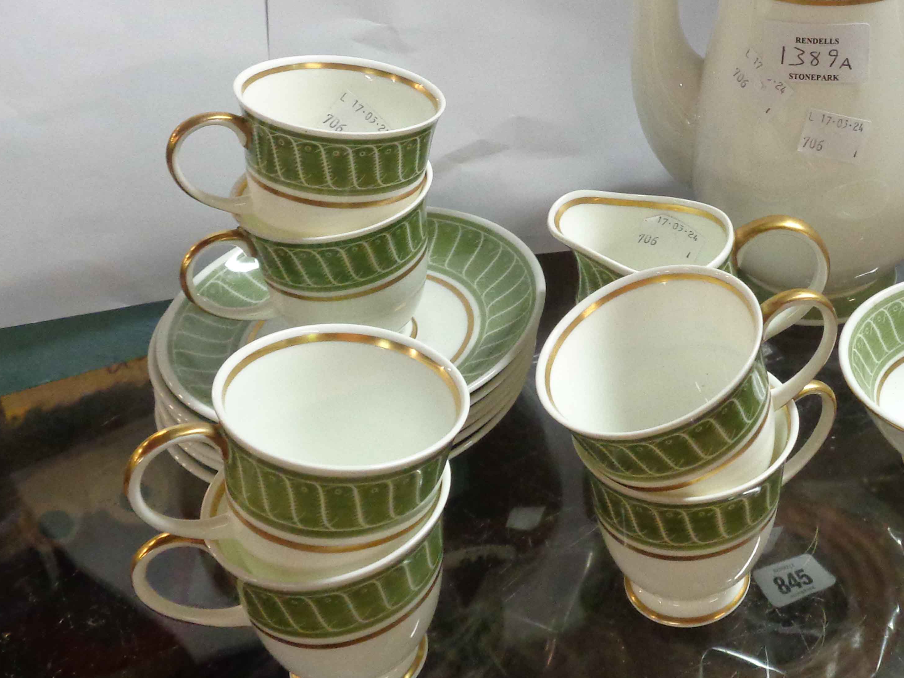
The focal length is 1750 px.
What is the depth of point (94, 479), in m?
0.552
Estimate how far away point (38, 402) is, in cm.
57.9
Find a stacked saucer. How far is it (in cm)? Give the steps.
Location: (446, 318)
Edges: (148, 365), (542, 299)
Apparent size = √((542 − 148)² + (365 − 299)²) = 399 px
True size ≈ 13.1 cm
Depth = focal length × true size ÷ apparent size = 1750 × 13.1 ÷ 399 = 57.5 cm
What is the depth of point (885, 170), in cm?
56.4
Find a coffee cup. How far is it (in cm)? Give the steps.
Location: (320, 440)
Edges: (131, 504), (465, 388)
Apparent size = √((465 − 131)² + (504 − 388)²) = 354 px
True size ≈ 9.6 cm
Depth = focal length × true size ÷ apparent size = 1750 × 9.6 ÷ 354 = 47.5 cm
